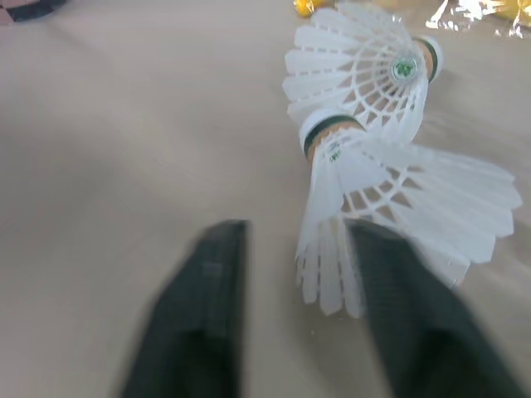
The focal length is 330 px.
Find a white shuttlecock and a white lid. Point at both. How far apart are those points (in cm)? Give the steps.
White shuttlecock: pixel (357, 61), depth ≈ 15.9 cm
White lid: pixel (430, 41), depth ≈ 16.6 cm
Gap across the image ≈ 4.3 cm
Depth gap = 16.6 − 15.9 = 0.7 cm
Straight-line distance = √(gap across the image² + depth gap²) = √(4.3² + 0.7²) = 4.4 cm
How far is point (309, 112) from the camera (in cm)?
15.4
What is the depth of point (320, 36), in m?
0.159
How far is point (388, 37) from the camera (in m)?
0.156
